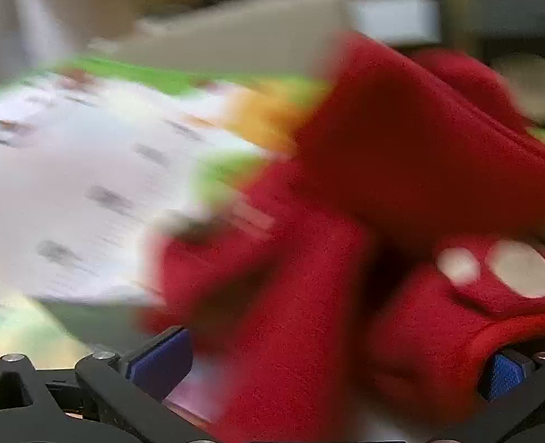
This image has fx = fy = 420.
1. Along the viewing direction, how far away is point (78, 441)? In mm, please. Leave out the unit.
60
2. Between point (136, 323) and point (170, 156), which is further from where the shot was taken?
point (170, 156)
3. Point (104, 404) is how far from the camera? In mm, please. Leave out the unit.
77
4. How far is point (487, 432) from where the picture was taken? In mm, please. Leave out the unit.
60
